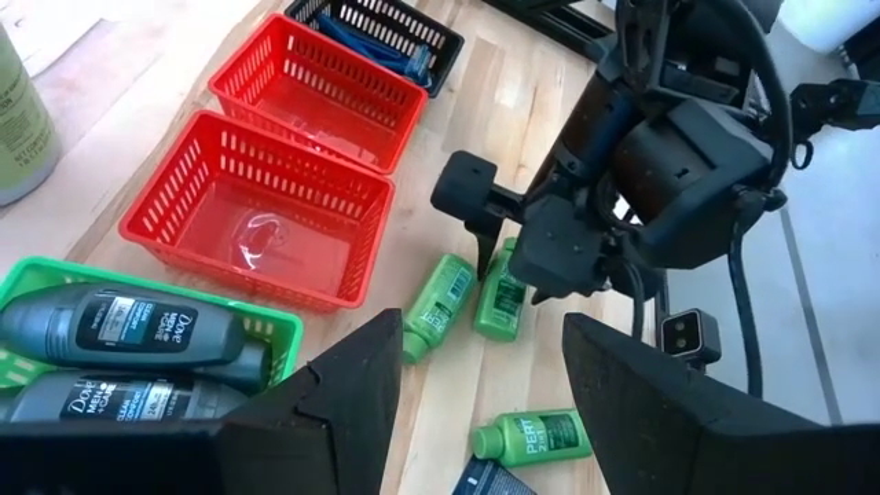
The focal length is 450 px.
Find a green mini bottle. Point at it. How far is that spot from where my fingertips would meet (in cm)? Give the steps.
Where the fingertips would meet: at (485, 329), depth: about 11.0 cm
Green mini bottle: at (502, 297), depth: about 38.0 cm
Ahead = object depth - fingertip depth = 38.0 - 11.0 = 27.0 cm
Right of the fingertips: about 4.0 cm
Down from the fingertips: about 2.0 cm
Total distance = sqrt(ahead^2 + right^2 + down^2) = sqrt(27.0^2 + 4.0^2 + 2.0^2) = 27.4 cm
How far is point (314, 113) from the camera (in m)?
0.420
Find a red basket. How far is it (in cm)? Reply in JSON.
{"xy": [257, 213], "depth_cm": 35.6}
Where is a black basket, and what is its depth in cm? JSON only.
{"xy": [395, 21], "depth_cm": 47.8}
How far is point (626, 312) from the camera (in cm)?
45.9
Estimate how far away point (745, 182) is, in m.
0.208
